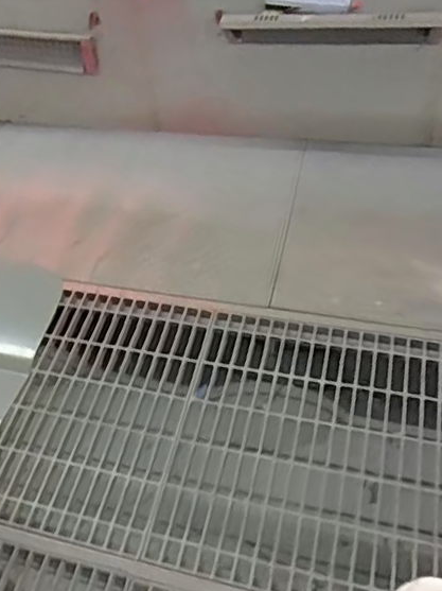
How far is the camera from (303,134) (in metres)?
2.390

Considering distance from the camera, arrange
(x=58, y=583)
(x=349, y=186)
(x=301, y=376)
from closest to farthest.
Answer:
(x=58, y=583) → (x=301, y=376) → (x=349, y=186)

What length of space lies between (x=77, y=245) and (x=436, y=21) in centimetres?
122.7

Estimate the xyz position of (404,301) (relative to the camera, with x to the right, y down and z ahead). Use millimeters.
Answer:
(474, 13, 1758)

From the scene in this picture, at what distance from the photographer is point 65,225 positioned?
2.086 m

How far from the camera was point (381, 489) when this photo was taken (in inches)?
67.97

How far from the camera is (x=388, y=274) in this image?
184.1 cm

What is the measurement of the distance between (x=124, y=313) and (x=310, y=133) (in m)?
1.000

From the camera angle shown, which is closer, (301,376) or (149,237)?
(301,376)

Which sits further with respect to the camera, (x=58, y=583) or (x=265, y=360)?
(x=265, y=360)

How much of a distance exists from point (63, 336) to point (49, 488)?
40.5cm

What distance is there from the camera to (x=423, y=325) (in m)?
1.743

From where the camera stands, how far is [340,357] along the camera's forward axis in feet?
5.737

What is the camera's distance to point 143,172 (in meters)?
2.178

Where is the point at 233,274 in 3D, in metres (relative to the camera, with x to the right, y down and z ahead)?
(0.034, -0.061, 1.842)

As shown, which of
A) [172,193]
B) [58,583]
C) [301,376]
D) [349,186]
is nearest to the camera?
[58,583]

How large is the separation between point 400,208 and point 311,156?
0.340m

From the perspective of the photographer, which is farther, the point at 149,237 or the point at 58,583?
the point at 149,237

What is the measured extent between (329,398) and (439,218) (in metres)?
0.604

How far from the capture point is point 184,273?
1912 mm

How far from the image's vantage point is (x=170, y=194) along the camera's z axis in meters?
2.217

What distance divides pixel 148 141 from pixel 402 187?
806mm

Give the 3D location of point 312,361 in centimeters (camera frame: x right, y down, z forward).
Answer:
(23.4, 16.8, 175.1)
